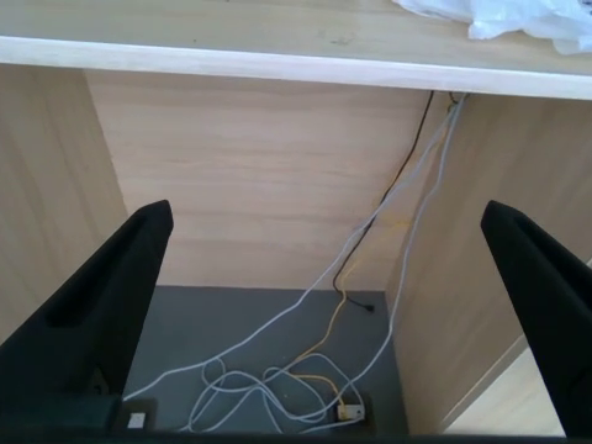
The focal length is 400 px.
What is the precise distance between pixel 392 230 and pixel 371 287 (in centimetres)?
26.1

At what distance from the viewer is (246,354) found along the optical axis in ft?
3.756

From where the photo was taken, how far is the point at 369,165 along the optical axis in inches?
37.63

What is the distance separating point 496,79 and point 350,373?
39.00 inches

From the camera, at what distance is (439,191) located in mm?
916

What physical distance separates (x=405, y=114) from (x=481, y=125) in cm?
16.3

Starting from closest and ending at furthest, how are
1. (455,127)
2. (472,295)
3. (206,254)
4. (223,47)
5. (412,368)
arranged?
1. (223,47)
2. (472,295)
3. (455,127)
4. (412,368)
5. (206,254)

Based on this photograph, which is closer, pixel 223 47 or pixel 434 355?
pixel 223 47

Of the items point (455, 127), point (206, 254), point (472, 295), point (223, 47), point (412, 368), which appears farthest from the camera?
point (206, 254)

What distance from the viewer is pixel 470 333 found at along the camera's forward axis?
759 mm

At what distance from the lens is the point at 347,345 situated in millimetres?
1172

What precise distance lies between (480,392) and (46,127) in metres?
0.872

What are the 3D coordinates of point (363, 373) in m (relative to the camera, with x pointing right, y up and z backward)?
(0.188, -0.417, -1.124)

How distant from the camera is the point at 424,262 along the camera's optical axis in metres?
0.984

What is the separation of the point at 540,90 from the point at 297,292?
1053 millimetres

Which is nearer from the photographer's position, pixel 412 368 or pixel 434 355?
pixel 434 355

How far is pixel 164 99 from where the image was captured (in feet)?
2.766

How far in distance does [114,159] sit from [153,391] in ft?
1.967

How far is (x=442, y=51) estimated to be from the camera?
29.8 centimetres

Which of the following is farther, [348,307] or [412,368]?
[348,307]

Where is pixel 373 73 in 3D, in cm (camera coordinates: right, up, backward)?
(5.2, 9.8, -27.5)

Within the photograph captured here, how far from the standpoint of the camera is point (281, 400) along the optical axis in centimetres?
107.2

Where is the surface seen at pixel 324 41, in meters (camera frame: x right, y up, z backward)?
(0.022, 0.129, -0.299)
